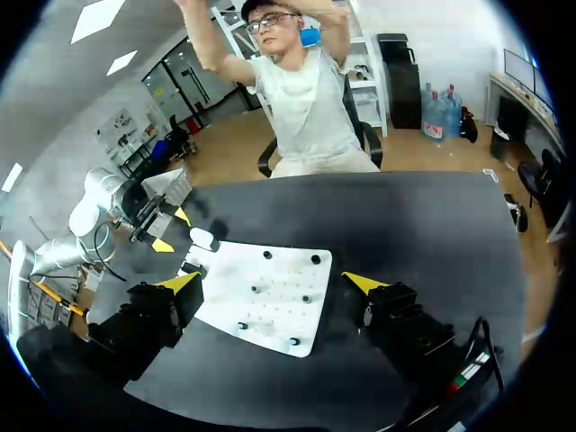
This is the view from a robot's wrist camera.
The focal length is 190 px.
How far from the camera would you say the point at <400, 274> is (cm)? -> Approximately 21 centimetres.
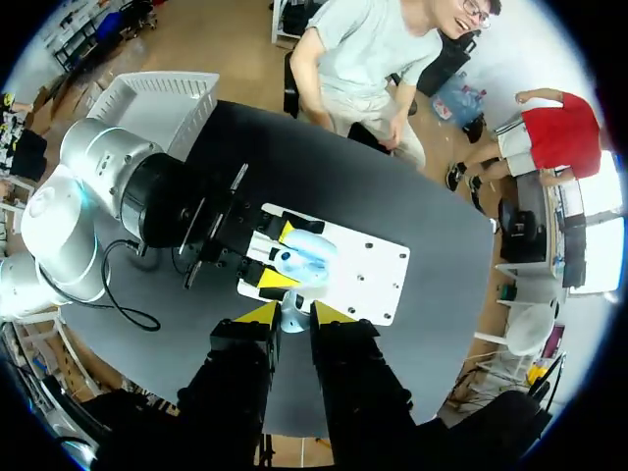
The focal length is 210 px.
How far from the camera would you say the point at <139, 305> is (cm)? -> Approximately 29 centimetres.
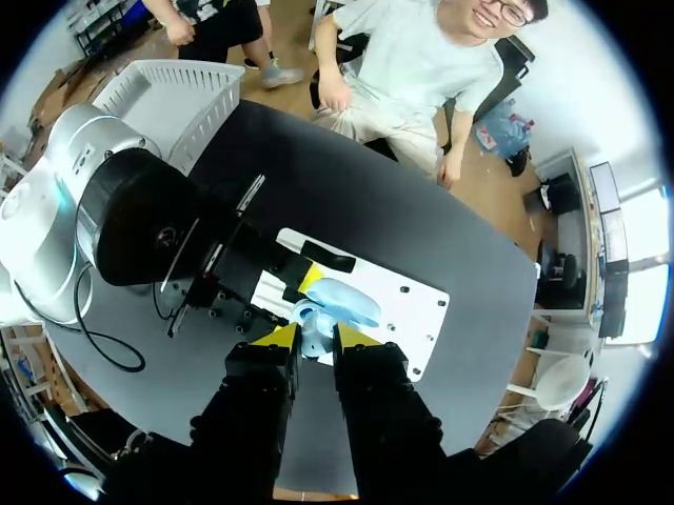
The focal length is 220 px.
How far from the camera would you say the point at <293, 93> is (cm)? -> Approximately 121 centimetres.
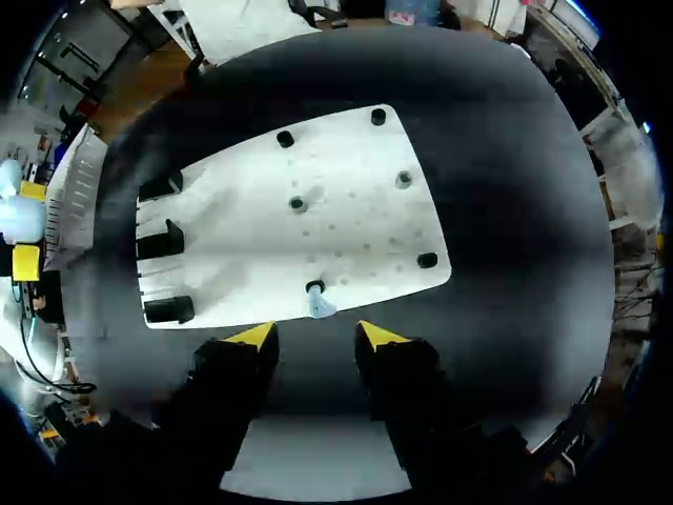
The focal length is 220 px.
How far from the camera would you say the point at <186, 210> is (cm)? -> Approximately 18 centimetres.
